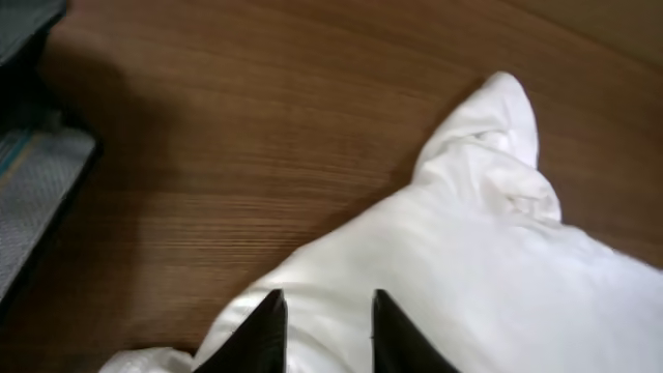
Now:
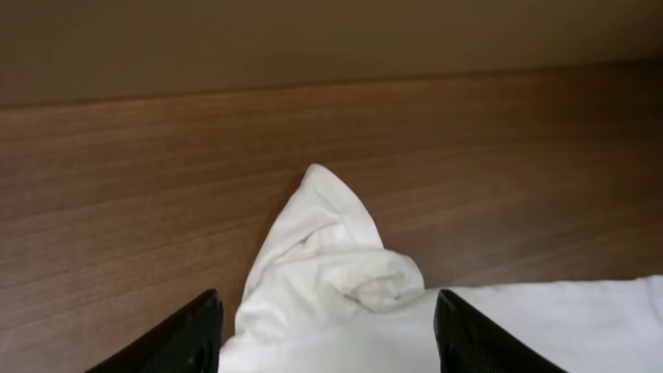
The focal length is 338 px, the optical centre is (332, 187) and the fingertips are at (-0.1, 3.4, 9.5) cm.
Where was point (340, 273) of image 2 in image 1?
[501, 176]
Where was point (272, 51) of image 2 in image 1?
out of view
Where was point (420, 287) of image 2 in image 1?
[559, 219]
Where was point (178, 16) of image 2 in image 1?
out of view
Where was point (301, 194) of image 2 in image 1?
[489, 93]
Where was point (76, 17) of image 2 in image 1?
out of view
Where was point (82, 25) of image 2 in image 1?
out of view
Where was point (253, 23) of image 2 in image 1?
out of view
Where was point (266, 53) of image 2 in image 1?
out of view
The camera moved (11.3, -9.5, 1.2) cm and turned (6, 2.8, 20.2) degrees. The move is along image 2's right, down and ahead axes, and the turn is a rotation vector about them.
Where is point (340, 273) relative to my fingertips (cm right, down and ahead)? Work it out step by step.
Same point in image 1: (501, 176)
Lens distortion: small
Corrected for the turn = (501, 176) rotated by (-6, -2.8, -20.2) degrees = (472, 157)
Disparity in x = 472 - 340 = 132 px
Pixels from centre = 472 - 332 = 140 px
Depth = (focal length · move right - pixels from centre · move ahead) / disparity = (338 · 11.3 - 140 · 1.2) / 132 = (3819.4 - 168) / 132 = 3651.4 / 132 = 27.7 cm
Right of the camera = (x - centre x) · depth / focal length = (340 - 332) · 27.7 / 338 = 0.7 cm
Down from the camera = (y - centre y) · depth / focal length = (273 - 187) · 27.7 / 338 = 7.0 cm
Offset = (right, down, depth) - fingertips = (0.7, 7.0, 27.7) - (-0.1, 3.4, 9.5) = (0.8, 3.6, 18.2) cm
Would the fingertips close on that exact spot? no
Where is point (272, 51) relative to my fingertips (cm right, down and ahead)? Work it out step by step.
Same point in image 1: out of view, so can't triangulate
Depth by eye ≈ 30.2 cm
Right of the camera = (x - centre x) · depth / focal length = (272 - 332) · 30.2 / 338 = -5.4 cm
Down from the camera = (y - centre y) · depth / focal length = (51 - 187) · 30.2 / 338 = -12.2 cm
Offset = (right, down, depth) - fingertips = (-5.4, -12.2, 30.2) - (-0.1, 3.4, 9.5) = (-5.3, -15.6, 20.7) cm
Would the fingertips close on that exact spot? no
